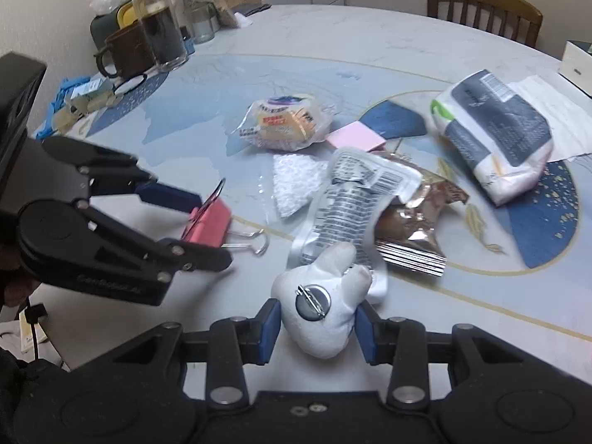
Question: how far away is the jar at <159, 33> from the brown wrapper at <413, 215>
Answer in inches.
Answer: Straight line: 20.3 inches.

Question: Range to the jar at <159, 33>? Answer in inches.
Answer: 15.7 inches, roughly.

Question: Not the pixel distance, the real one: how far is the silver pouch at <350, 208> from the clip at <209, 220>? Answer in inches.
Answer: Somewhere around 3.9 inches.

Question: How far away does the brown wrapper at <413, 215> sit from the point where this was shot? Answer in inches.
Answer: Maybe 7.5 inches.

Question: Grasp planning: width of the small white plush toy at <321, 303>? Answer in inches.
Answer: Best guess: 1.8 inches.

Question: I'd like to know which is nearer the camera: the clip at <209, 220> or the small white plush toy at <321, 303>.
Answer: The small white plush toy is closest.

